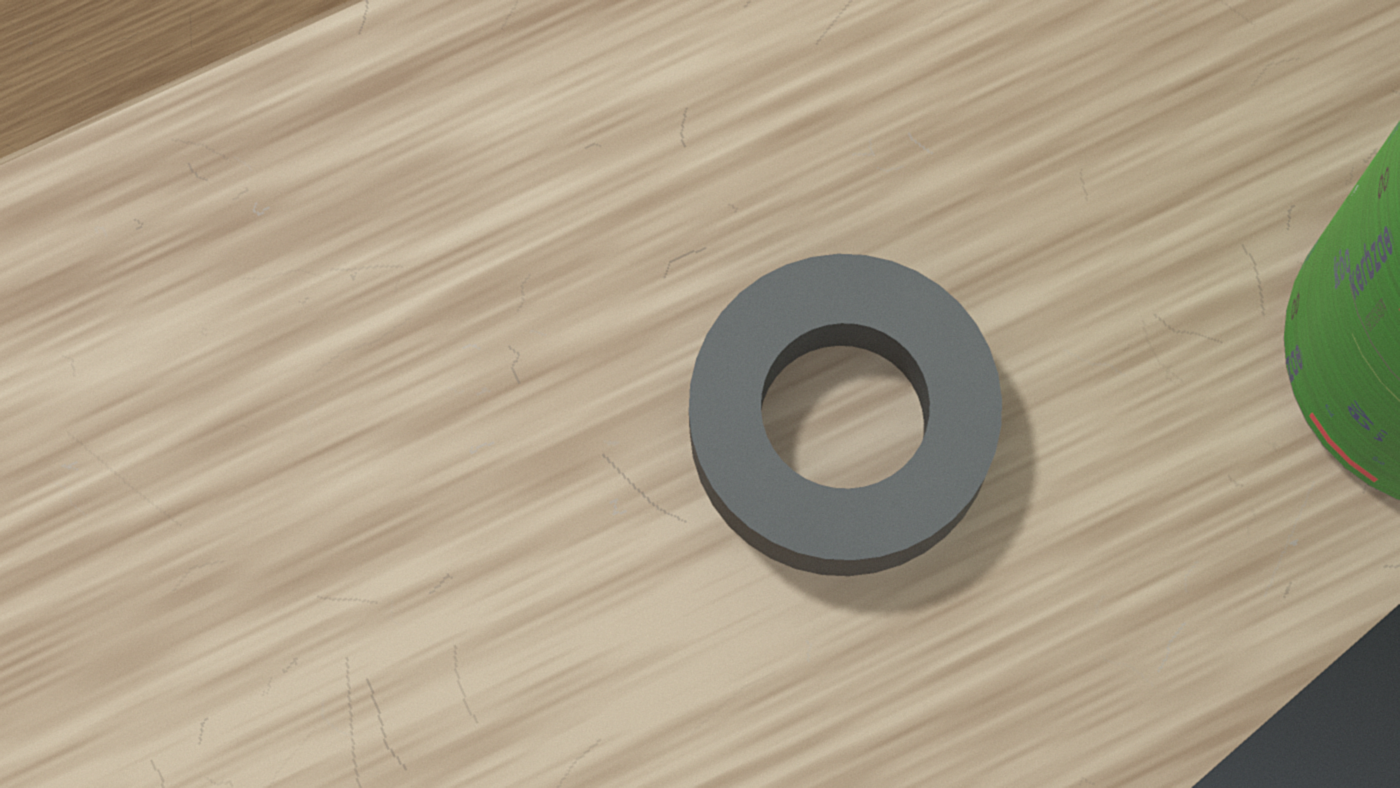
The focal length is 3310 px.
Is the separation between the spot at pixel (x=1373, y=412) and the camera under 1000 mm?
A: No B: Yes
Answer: B
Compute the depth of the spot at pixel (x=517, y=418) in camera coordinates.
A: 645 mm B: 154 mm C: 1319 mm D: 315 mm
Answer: A
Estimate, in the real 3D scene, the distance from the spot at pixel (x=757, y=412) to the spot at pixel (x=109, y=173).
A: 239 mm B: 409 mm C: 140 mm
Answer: C
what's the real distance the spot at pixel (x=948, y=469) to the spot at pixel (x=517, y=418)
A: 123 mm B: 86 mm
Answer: B
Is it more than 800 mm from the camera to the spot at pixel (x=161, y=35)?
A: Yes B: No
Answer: A
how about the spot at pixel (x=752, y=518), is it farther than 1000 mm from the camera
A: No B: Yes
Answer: A
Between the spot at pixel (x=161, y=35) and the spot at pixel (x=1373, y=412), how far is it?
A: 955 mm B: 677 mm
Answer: A
